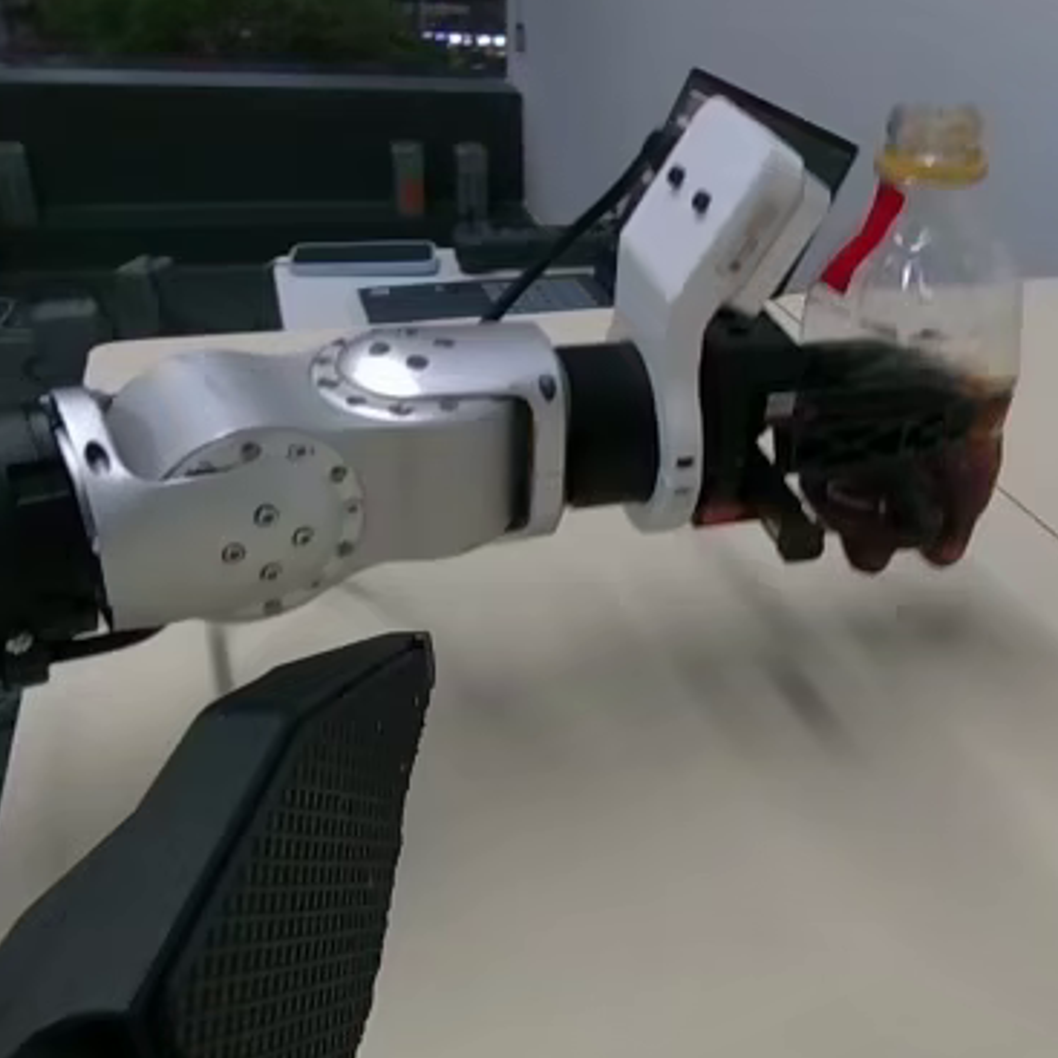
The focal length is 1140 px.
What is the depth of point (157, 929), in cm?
5.9
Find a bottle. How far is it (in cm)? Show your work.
Position in the image: (932, 301)
Opposite edges: (805, 333), (1018, 343)
Size in the image = √((1018 − 805)² + (343 − 333)²) = 213 px
True size ≈ 6.9 cm
Depth = focal length × true size ÷ size in the image = 1140 × 6.9 ÷ 213 = 36.9 cm
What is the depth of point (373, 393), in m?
0.287
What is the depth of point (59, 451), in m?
0.256
